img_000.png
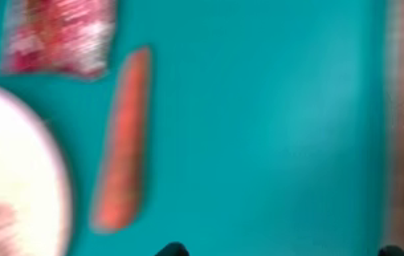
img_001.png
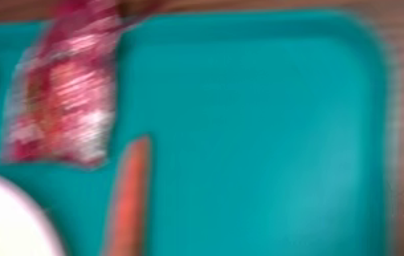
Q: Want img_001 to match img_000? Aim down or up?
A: down
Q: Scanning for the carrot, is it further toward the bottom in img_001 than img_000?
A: yes
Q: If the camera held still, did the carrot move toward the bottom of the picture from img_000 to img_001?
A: yes
